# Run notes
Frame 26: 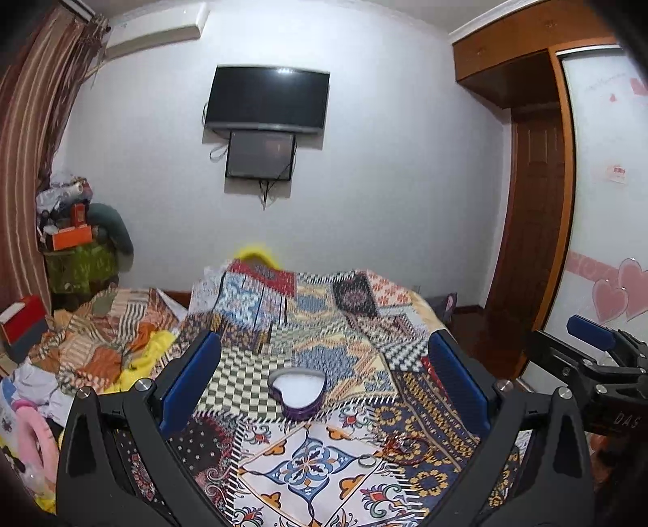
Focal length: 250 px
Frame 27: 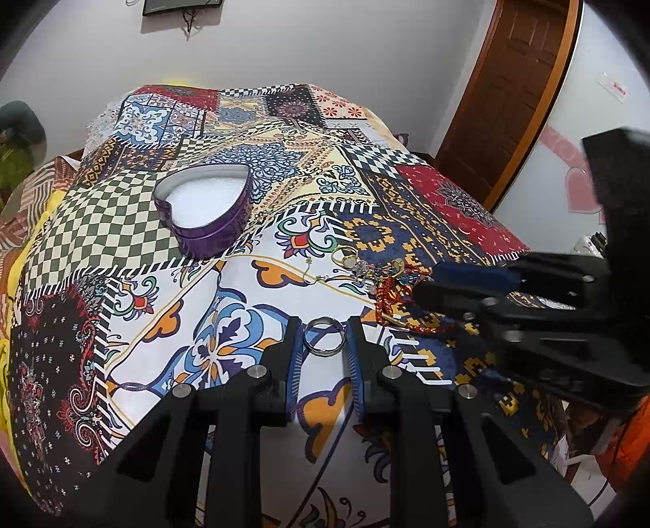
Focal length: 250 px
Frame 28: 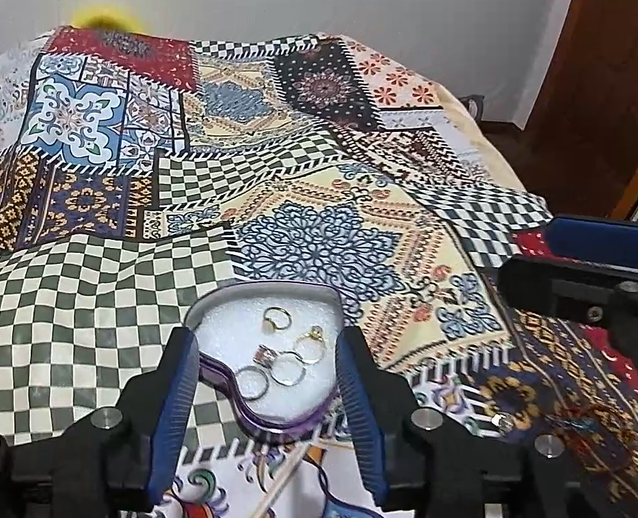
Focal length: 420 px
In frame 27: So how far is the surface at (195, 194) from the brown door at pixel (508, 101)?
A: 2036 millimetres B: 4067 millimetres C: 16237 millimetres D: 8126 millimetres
A
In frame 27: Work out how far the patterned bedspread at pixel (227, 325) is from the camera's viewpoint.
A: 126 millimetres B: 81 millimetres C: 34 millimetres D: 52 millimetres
A
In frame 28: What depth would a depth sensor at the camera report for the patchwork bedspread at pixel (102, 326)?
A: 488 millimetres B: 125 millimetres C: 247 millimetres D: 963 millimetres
C
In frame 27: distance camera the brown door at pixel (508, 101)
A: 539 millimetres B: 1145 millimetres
B
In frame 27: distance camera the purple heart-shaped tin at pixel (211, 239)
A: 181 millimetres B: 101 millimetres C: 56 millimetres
A
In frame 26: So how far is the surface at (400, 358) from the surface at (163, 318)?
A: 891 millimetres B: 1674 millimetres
A
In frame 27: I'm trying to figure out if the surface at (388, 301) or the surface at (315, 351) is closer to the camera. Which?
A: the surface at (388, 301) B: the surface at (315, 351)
B
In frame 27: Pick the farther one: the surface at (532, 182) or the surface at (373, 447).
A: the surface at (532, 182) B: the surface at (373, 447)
A
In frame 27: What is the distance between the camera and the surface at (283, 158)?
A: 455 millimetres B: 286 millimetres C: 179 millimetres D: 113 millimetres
B
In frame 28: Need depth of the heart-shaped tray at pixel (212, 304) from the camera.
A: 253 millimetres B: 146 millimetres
A
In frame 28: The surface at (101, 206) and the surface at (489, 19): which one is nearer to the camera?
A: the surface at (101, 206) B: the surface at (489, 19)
A
